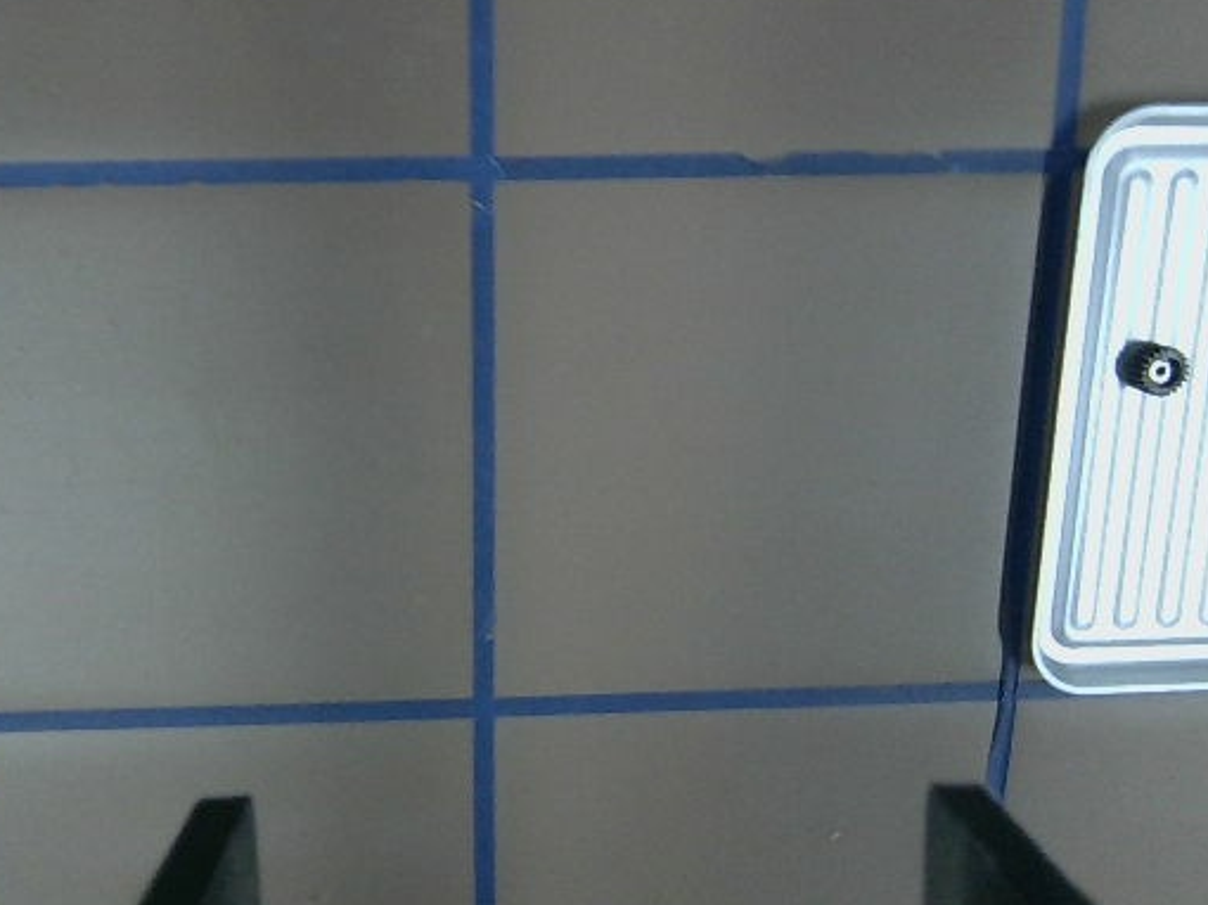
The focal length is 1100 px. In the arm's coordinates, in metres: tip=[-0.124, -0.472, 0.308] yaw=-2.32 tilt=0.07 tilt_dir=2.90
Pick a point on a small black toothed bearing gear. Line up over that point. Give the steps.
Small black toothed bearing gear: at (1152, 370)
Spot straight below the gripper: (507, 431)
Offset right in the image ≈ 0.272 m
Offset up in the image ≈ 0.021 m
Image right, in the arm's axes = (cos(yaw), sin(yaw)) = (cos(-2.32), sin(-2.32)) = (-0.681, -0.732)
Image up, in the arm's axes = (-sin(yaw), cos(yaw)) = (0.732, -0.681)
Move = offset right * image right + offset up * image up = 0.272 * (-0.681, -0.732) + 0.021 * (0.732, -0.681) = (-0.170, -0.213) m
New position = tip + move = (-0.124, -0.472) + (-0.170, -0.213) = (-0.294, -0.685) m
Distance to move = sqrt((-0.170)^2 + (-0.213)^2) = 0.273 m
Lined up already (within 0.02 m)? 0.273 >= 0.02, so no
